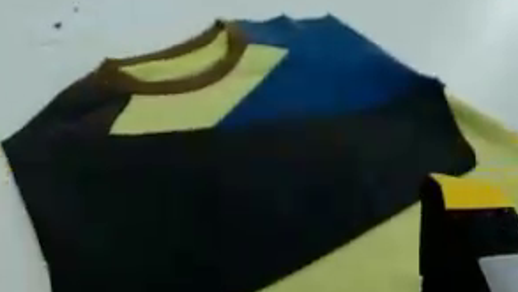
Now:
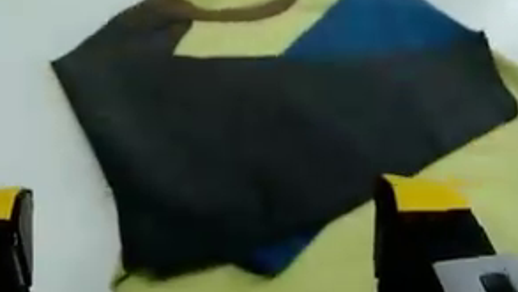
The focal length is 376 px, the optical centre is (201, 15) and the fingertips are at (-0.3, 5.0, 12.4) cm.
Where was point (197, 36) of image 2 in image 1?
[134, 112]
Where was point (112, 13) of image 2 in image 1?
[59, 89]
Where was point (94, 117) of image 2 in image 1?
[35, 199]
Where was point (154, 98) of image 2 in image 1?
[90, 179]
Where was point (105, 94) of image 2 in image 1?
[46, 177]
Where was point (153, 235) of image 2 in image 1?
out of view
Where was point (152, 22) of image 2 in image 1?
[92, 99]
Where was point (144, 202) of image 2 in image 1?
[76, 275]
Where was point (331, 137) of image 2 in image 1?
[259, 210]
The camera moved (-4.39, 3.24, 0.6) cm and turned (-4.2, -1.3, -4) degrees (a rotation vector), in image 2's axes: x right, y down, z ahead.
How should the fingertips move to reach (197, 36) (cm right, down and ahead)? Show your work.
Same point in image 1: (134, 112)
Lens distortion: small
Without the rotation = (134, 112) rotated by (4.2, 1.3, 4) degrees = (138, 78)
Parallax in x = 138 - 197 = -59 px
Pixels from centre = 138 - 201 = -63 px
Depth = (focal length · move right - pixels from centre · move ahead) / parallax = (376 · (-4.39) - (-63) · 0.6) / (-59) = (-1650.64 - (-37.8)) / (-59) = -1612.84 / (-59) = 27.3 cm
Right of the camera = (x - centre x) · depth / focal length = (197 - 201) · 27.3 / 376 = -0.3 cm
Down from the camera = (y - centre y) · depth / focal length = (36 - 15) · 27.3 / 376 = 1.5 cm
From the fingertips = (right, down, depth) - fingertips = (-0.3, 1.5, 27.3) - (-0.3, 5.0, 12.4) = (0.0, -3.5, 14.9) cm
Would closing now pinch that exact spot? no
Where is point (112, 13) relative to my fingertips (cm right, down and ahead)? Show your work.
Same point in image 1: (59, 89)
Lens distortion: too large to triangulate
Depth by eye ≈ 29.1 cm
Right of the camera = (x - centre x) · depth / focal length = (112 - 201) · 29.1 / 376 = -6.9 cm
Down from the camera = (y - centre y) · depth / focal length = (13 - 15) · 29.1 / 376 = -0.2 cm
From the fingertips = (right, down, depth) - fingertips = (-6.9, -0.2, 29.1) - (-0.3, 5.0, 12.4) = (-6.6, -5.2, 16.7) cm
Would closing now pinch that exact spot? no
